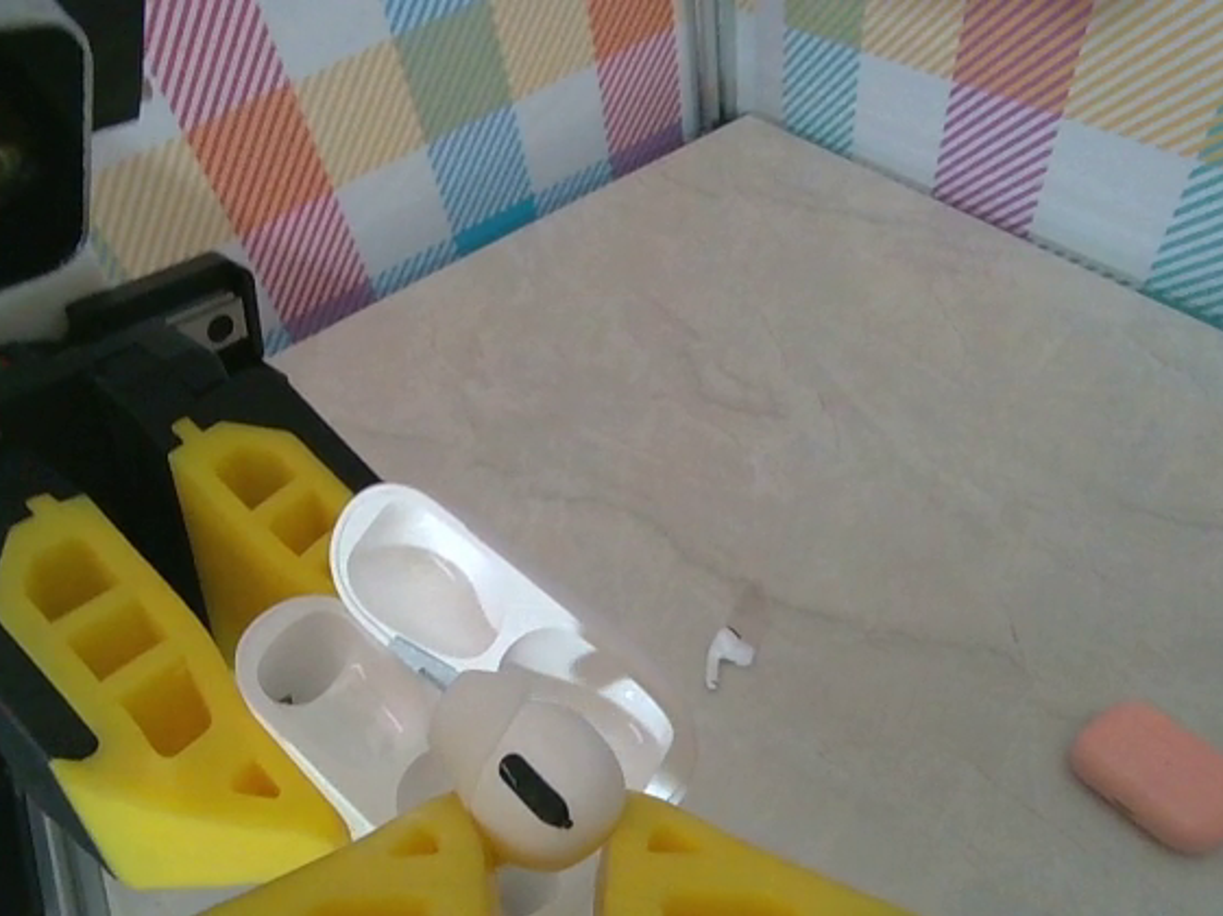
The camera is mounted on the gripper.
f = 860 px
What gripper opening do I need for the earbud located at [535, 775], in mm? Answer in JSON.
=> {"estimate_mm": 15}
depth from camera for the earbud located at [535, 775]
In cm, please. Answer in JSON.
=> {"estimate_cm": 8.1}
